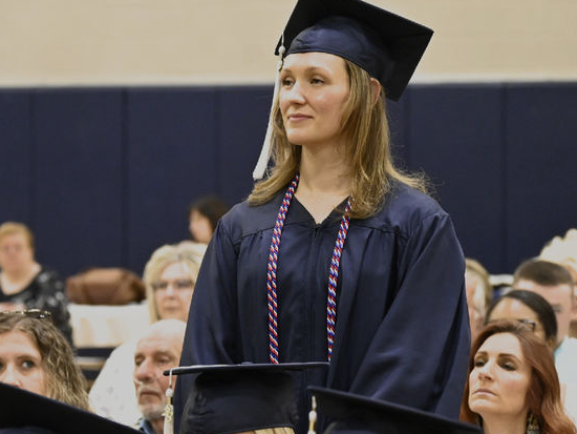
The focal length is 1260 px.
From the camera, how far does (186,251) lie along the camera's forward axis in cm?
637

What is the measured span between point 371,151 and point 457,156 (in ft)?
29.2

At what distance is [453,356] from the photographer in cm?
308

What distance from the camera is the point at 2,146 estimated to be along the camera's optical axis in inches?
501

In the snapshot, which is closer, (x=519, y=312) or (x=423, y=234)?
(x=423, y=234)

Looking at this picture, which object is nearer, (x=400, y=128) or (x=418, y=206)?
(x=418, y=206)

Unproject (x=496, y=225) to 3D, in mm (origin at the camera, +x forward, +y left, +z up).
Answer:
(11997, -1985, -80)

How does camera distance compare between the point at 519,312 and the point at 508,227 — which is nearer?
the point at 519,312

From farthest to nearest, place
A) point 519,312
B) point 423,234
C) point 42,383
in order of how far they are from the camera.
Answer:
1. point 519,312
2. point 42,383
3. point 423,234

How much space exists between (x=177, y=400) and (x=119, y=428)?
1.11ft

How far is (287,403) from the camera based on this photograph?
10.2 feet

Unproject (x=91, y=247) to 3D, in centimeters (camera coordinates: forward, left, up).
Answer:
(1257, 196, -30)

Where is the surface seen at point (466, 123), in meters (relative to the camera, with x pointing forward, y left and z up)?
(11.98, -1.69, 0.89)

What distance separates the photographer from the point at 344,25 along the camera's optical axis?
329 centimetres

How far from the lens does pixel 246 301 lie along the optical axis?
321cm

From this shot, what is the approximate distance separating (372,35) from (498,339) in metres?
1.36

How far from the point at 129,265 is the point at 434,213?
9563mm

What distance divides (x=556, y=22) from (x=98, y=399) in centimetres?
765

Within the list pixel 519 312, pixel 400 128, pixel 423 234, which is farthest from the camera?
pixel 400 128

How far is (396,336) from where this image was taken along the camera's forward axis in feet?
9.93

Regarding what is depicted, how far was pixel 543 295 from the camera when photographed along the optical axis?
238 inches

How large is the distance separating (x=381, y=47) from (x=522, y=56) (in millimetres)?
8976

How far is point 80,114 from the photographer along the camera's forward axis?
41.2 feet
